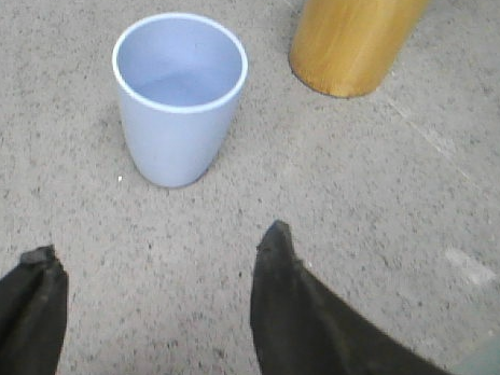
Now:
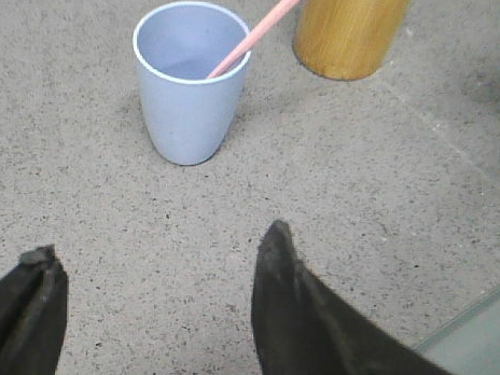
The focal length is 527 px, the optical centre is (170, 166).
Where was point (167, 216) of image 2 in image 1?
[149, 246]
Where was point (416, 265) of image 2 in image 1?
[420, 304]
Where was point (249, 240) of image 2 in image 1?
[239, 274]
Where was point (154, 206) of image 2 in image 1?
[135, 234]
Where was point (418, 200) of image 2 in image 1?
[422, 230]
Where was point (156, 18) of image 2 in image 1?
[139, 33]
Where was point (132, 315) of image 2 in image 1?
[108, 363]
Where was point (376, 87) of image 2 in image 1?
[377, 102]
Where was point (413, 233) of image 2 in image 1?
[417, 267]
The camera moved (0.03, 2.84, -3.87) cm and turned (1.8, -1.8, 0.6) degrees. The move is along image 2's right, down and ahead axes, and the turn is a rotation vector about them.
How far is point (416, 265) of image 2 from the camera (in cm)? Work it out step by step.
Match in image 1: (420, 304)
Lens distortion: small
With the camera's turn undone = (420, 304) rotated by (-1.8, 1.8, -0.6) degrees = (444, 321)
Disparity in y = 321 - 265 = 56 px
Pixels from centre = 321 - 166 = 155 px
Depth = (focal length * move down - pixels from centre * move ahead) / disparity = (527 * 2.84 - 155 * (-3.87)) / 56 = (1496.68 - (-599.85)) / 56 = 2096.53 / 56 = 37.4 cm
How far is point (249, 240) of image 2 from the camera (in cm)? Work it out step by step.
Match in image 1: (239, 274)
Lens distortion: small
With the camera's turn undone = (239, 274) rotated by (-1.8, 1.8, -0.6) degrees = (258, 291)
Disparity in y = 291 - 240 = 51 px
Pixels from centre = 291 - 166 = 125 px
Depth = (focal length * move down - pixels from centre * move ahead) / disparity = (527 * 2.84 - 125 * (-3.87)) / 51 = (1496.68 - (-483.75)) / 51 = 1980.43 / 51 = 38.8 cm
